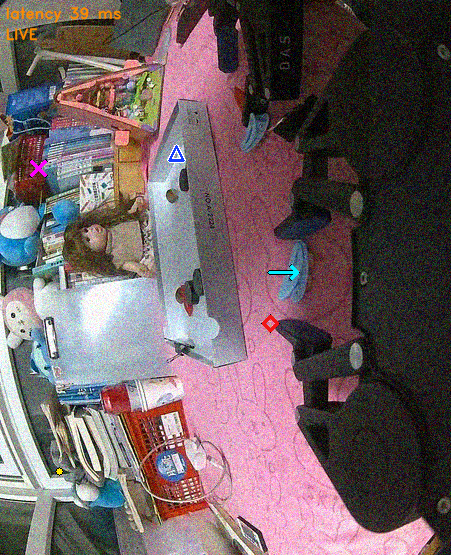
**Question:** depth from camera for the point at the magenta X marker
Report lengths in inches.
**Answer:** 23.2

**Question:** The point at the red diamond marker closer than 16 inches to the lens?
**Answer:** yes

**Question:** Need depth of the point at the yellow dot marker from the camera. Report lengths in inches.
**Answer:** 23.7

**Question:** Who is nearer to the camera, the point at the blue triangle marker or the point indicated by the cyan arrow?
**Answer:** point indicated by the cyan arrow

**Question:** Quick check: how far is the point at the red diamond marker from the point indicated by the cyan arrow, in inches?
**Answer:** 2.5

